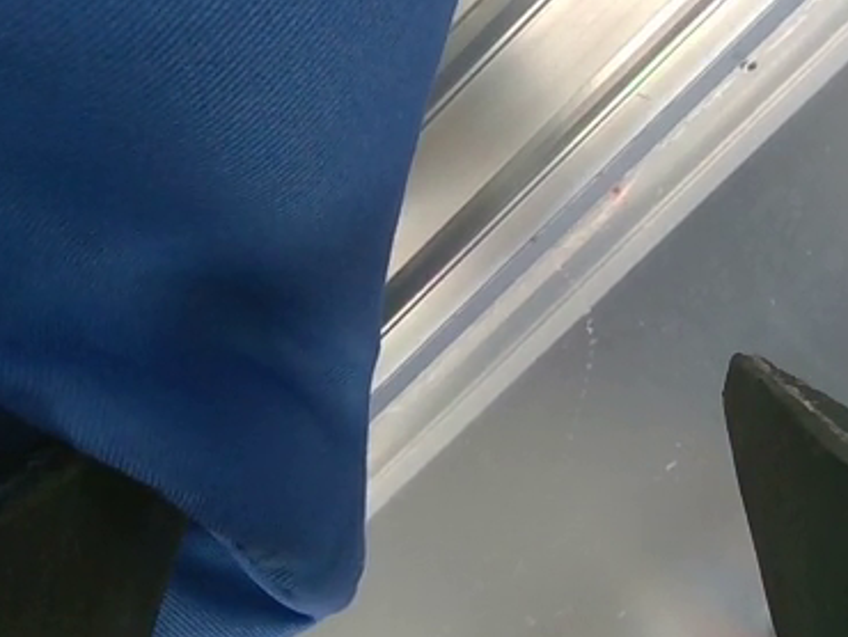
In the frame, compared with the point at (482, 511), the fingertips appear higher.
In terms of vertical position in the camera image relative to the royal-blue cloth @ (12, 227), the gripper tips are further down.
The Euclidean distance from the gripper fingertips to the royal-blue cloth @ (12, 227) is 0.073 m.
